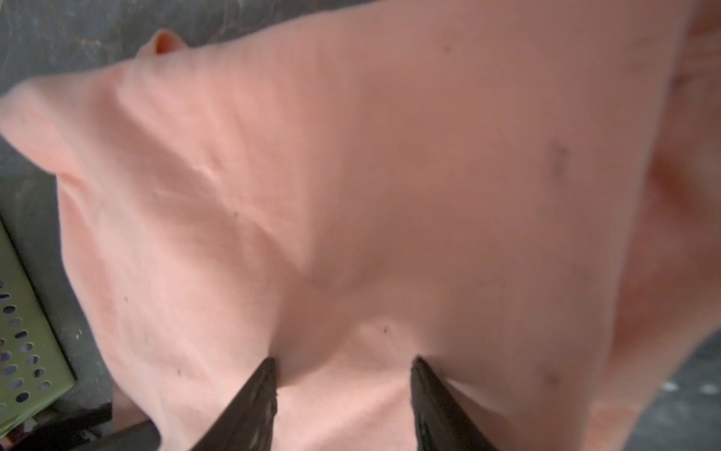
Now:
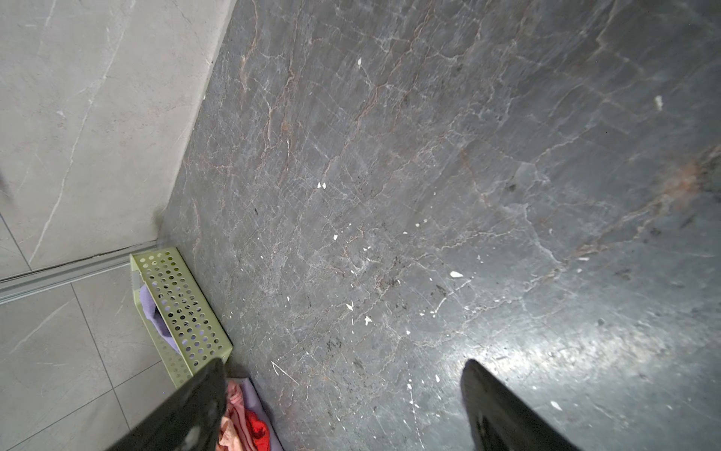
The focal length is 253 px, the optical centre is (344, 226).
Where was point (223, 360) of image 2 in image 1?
[52, 403]
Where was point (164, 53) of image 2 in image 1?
out of view
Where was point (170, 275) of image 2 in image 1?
out of view
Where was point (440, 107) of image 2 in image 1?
out of view
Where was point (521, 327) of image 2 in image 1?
out of view
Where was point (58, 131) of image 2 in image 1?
out of view
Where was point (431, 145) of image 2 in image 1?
out of view
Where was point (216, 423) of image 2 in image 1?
on the gripper
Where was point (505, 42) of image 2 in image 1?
out of view
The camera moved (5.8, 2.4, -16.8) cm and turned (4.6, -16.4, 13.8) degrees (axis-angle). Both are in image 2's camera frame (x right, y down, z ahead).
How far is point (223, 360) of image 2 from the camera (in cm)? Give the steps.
In image 1: (52, 403)
Lens distortion: small, but non-square pixels can throw off triangulation
Depth by eye ≈ 51.1 cm
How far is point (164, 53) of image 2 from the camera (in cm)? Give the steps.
In image 1: out of view, so can't triangulate
Depth by eye ≈ 31.2 cm
